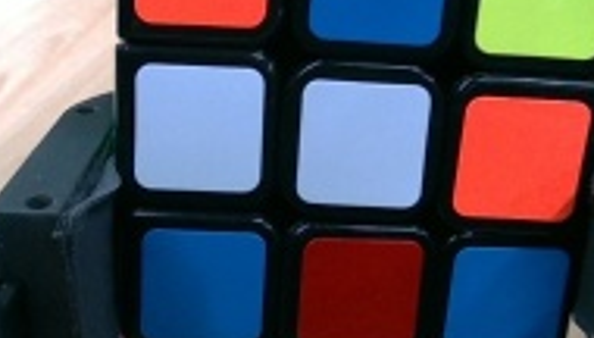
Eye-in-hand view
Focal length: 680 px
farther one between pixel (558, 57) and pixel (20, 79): Pixel (20, 79).
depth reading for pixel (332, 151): 8.5 centimeters.
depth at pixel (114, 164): 8.7 centimeters.
